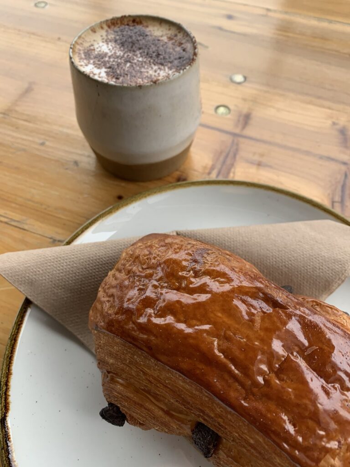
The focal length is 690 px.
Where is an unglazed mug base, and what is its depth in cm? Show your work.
Location: (143, 168)
Endpoints: (103, 168), (182, 163)
Span in pixels = √((182 - 103)² + (168 - 163)²) = 79 px
Real span ≈ 5.5 cm
Distance from the camera = focal length × real span / span in pixels = 690 × 5.5 / 79 = 48.0 cm
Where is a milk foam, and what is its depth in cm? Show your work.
Location: (134, 50)
Endpoints: (72, 53), (195, 47)
Span in pixels = √((195 - 72)² + (53 - 47)²) = 123 px
Real span ≈ 7.8 cm
Distance from the camera = focal length × real span / span in pixels = 690 × 7.8 / 123 = 43.8 cm
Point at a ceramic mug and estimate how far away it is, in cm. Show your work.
Location: (137, 115)
Endpoints: (80, 33), (177, 168)
Span in pixels = √((177 - 80)² + (168 - 33)²) = 166 px
Real span ≈ 10.4 cm
Distance from the camera = focal length × real span / span in pixels = 690 × 10.4 / 166 = 43.2 cm
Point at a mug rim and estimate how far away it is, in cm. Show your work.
Location: (145, 84)
Endpoints: (69, 54), (197, 49)
Span in pixels = √((197 - 69)² + (54 - 49)²) = 128 px
Real span ≈ 7.9 cm
Distance from the camera = focal length × real span / span in pixels = 690 × 7.9 / 128 = 42.6 cm
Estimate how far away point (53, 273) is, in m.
0.397
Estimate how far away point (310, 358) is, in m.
0.326
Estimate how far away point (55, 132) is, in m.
0.522
